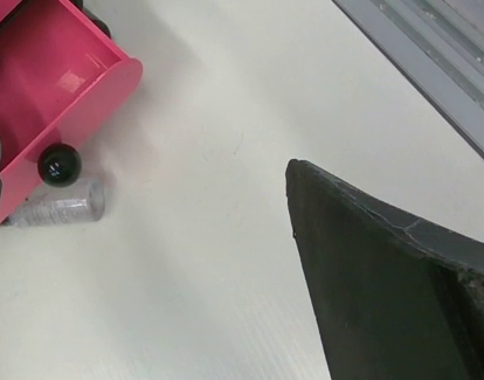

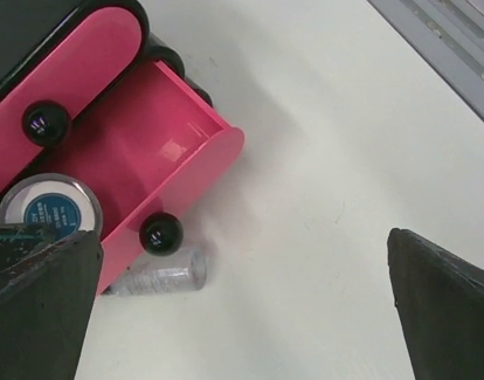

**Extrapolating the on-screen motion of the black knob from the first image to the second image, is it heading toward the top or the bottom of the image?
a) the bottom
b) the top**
a)

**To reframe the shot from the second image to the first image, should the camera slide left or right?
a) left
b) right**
b)

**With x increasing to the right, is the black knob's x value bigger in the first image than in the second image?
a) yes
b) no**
b)

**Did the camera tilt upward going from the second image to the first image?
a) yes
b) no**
b)

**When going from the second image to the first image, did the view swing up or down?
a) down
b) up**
a)

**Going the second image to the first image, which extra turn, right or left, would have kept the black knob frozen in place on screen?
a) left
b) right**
a)

